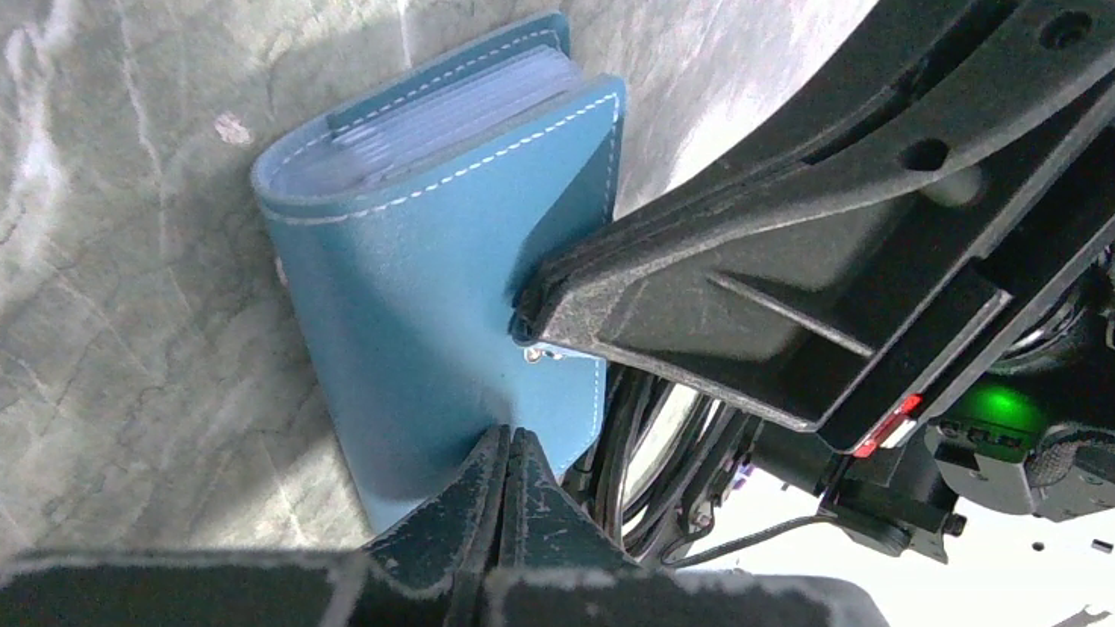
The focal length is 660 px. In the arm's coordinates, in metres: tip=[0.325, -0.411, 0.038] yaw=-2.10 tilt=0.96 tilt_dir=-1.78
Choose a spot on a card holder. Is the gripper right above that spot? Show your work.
Card holder: pixel (440, 182)
Spot straight below the gripper: (432, 398)
Error right in the image ≈ -0.015 m
Error up in the image ≈ 0.065 m
Image right, in the arm's axes = (cos(yaw), sin(yaw)) = (cos(-2.10), sin(-2.10)) = (-0.505, -0.863)
Image up, in the arm's axes = (-sin(yaw), cos(yaw)) = (0.863, -0.505)
Move = error right * image right + error up * image up = -0.015 * (-0.505, -0.863) + 0.065 * (0.863, -0.505) = (0.064, -0.020) m
New position = tip + move = (0.325, -0.411) + (0.064, -0.020) = (0.389, -0.431) m
Length of the move = sqrt(0.064^2 + (-0.020)^2) = 0.067 m
Lined up (within 0.02 m)? 0.067 >= 0.02, so no
